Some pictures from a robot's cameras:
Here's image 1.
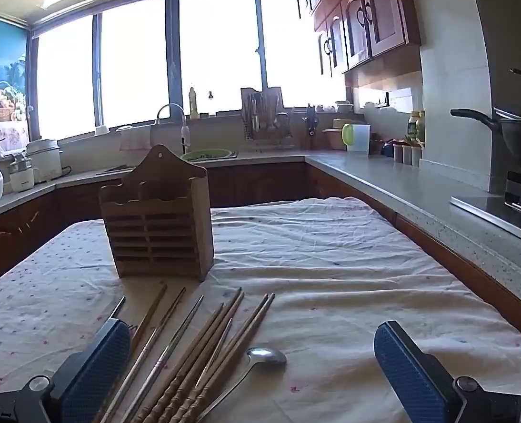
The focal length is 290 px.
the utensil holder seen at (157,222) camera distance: 369 millimetres
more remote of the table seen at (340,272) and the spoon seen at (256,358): the table
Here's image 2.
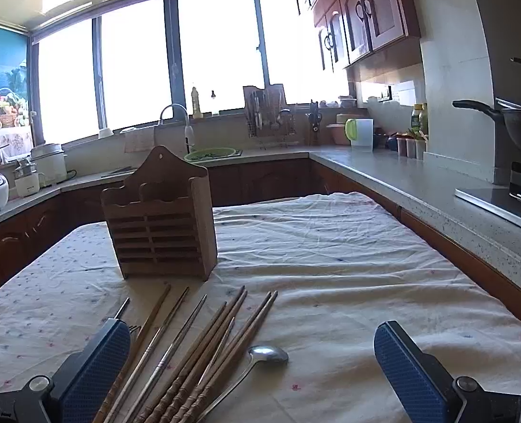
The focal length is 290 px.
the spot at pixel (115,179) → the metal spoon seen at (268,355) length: 1472 millimetres
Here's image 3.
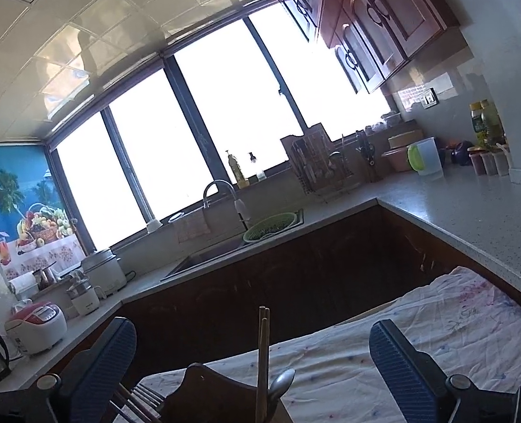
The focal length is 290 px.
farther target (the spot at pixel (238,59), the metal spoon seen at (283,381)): the spot at pixel (238,59)
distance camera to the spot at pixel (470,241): 471 millimetres
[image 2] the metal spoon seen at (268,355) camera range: 231 millimetres
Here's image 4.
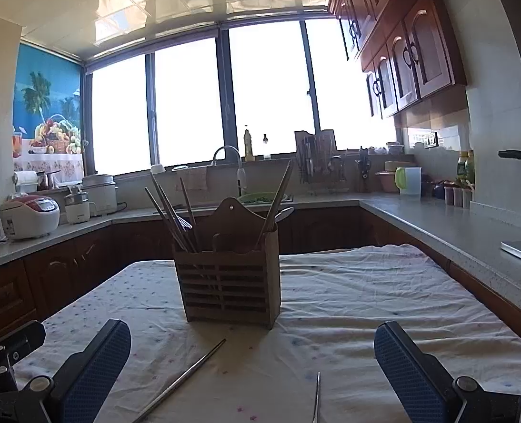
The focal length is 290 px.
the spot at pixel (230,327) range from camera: 404 millimetres
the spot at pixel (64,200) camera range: 1558 millimetres
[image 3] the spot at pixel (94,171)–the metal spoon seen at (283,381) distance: 2446 millimetres
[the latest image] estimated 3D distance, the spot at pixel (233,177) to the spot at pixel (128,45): 1635 millimetres
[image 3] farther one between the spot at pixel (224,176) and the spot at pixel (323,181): the spot at pixel (224,176)
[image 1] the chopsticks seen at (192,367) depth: 221 millimetres
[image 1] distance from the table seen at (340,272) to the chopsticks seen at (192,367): 235 millimetres
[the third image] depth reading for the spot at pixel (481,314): 341 millimetres
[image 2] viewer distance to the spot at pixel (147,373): 219 millimetres
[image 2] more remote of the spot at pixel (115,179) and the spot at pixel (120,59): the spot at pixel (120,59)
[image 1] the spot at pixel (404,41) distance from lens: 811 millimetres
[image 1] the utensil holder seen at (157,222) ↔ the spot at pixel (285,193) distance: 1170 millimetres
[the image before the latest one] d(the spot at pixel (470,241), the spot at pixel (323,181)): 1132 millimetres
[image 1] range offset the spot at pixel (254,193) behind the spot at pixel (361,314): 1213 millimetres
